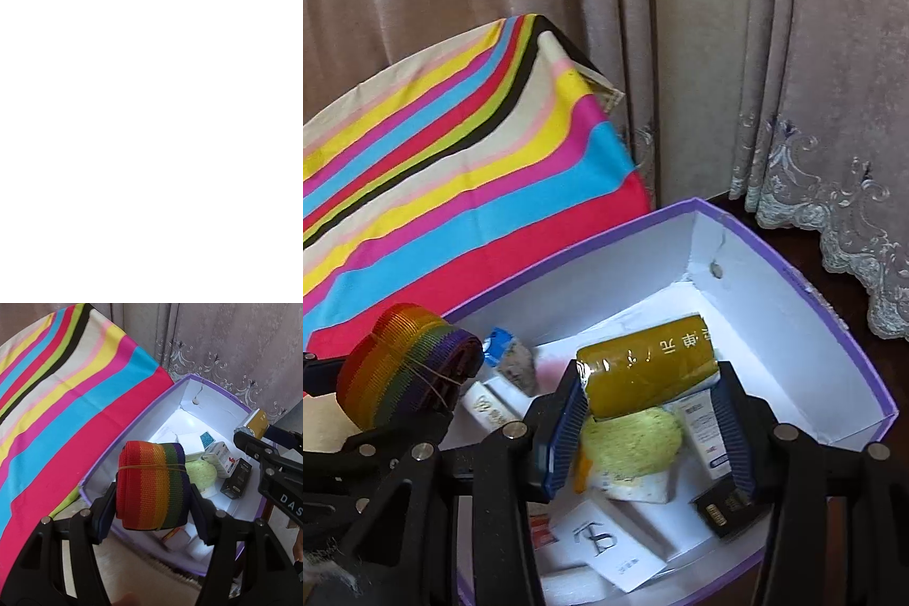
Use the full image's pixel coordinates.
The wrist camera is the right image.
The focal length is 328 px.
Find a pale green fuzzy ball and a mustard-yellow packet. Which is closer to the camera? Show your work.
Pale green fuzzy ball: pixel (632, 438), depth ≈ 22.5 cm
Mustard-yellow packet: pixel (648, 365), depth ≈ 10.2 cm
Comparison: 10.2 < 22.5
Closer to the camera: mustard-yellow packet
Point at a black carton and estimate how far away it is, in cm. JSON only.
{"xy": [725, 503], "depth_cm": 19.6}
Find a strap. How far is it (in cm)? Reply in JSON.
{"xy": [405, 361], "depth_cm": 11.4}
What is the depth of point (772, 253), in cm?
23.9
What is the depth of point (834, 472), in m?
0.061
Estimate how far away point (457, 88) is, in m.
0.457
